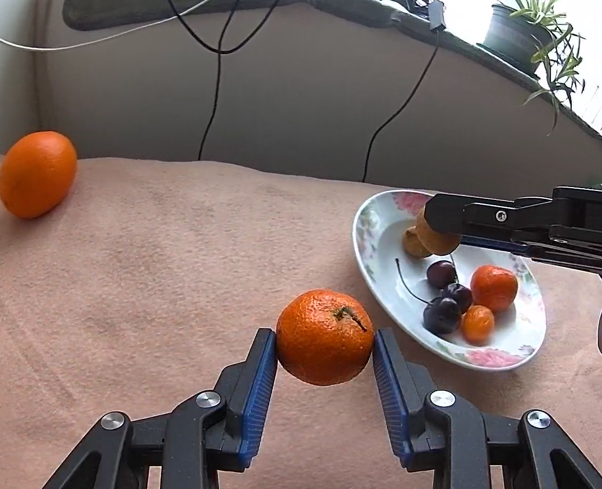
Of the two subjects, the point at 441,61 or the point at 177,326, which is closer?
the point at 177,326

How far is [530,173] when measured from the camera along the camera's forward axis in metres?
0.556

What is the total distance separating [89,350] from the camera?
0.146 meters

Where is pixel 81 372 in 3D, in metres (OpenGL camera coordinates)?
(-0.118, -0.066, -0.135)

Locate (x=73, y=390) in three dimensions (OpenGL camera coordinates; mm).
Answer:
(-119, -73, -126)

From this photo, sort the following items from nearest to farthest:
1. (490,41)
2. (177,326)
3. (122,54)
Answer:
(177,326) < (122,54) < (490,41)

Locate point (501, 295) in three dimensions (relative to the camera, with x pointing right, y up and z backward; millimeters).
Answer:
(151, -38, -212)

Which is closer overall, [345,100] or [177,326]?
[177,326]

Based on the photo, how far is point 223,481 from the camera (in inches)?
4.59

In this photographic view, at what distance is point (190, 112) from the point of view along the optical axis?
377 mm

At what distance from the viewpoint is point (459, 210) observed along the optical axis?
0.476 feet

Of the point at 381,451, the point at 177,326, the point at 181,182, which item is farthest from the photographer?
the point at 181,182

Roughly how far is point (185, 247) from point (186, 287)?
3.5cm

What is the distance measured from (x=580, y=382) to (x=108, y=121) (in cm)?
61.1

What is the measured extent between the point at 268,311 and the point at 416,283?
0.385ft

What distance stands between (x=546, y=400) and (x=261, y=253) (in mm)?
249

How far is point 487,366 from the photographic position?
162 millimetres

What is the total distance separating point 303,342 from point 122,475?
0.070 meters

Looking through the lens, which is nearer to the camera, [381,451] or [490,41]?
[381,451]

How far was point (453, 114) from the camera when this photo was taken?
44.1cm

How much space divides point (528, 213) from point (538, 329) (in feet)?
0.470

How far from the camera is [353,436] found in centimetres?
14.7

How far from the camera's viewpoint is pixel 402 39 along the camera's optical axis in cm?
35.4
